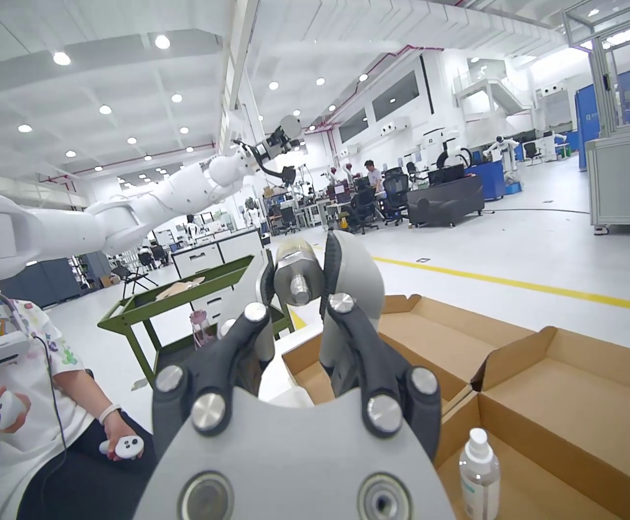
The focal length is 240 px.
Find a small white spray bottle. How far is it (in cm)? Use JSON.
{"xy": [479, 472], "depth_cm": 20.8}
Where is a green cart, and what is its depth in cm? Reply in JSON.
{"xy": [173, 299], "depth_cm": 94.9}
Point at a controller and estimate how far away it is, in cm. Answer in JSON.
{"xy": [122, 445], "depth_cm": 59.6}
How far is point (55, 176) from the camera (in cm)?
537.9
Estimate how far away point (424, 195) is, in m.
3.52
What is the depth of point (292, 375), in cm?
53.2
